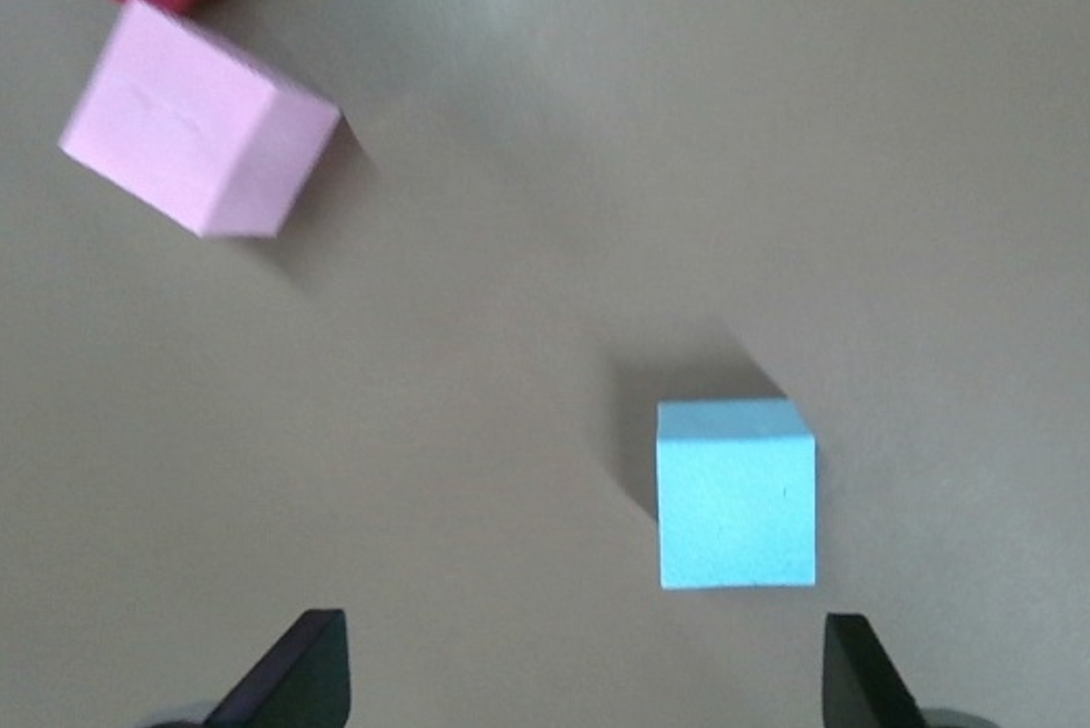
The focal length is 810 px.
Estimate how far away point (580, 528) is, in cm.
37.4
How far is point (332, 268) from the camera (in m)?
0.36
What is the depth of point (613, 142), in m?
0.34
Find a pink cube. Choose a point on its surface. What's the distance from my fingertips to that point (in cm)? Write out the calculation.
Where the fingertips would meet: at (585, 658), depth ~ 16.4 cm
Pink cube: at (199, 119), depth ~ 29.1 cm
Forward = object depth - fingertip depth = 29.1 - 16.4 = 12.7 cm
Right of the fingertips ~ -14.8 cm
Down from the fingertips ~ -14.7 cm
Straight-line distance = sqrt(forward**2 + right**2 + down**2) = sqrt(12.7**2 + (-14.8)**2 + (-14.7)**2) = 24.4 cm
